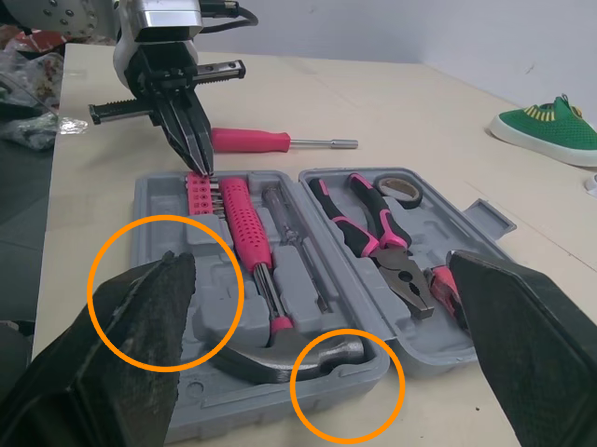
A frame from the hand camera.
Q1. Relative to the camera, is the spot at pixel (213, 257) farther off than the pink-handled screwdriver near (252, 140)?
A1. no

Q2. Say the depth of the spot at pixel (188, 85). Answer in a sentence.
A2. The estimated depth of the spot at pixel (188, 85) from the camera is 27.9 centimeters.

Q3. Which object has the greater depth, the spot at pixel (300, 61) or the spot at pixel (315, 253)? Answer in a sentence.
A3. Comparing the spot at pixel (315, 253) and the spot at pixel (300, 61), the more distant object is the spot at pixel (300, 61).

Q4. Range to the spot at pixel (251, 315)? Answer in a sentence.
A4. The scene depth at the spot at pixel (251, 315) is 18.9 centimeters.

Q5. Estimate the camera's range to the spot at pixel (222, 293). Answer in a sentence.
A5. The depth of the spot at pixel (222, 293) is 21.0 centimeters.

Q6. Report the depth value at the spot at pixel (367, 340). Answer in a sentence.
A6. The scene depth at the spot at pixel (367, 340) is 18.7 centimeters.

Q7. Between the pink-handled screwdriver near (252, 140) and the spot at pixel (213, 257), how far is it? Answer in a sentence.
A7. A straight line from the spot at pixel (213, 257) to the pink-handled screwdriver near (252, 140) would be 18.3 centimeters long.

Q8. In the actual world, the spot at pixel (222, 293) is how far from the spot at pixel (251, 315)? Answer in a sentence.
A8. Measured in 3D, the distance from the spot at pixel (222, 293) to the spot at pixel (251, 315) is 3.0 centimeters.

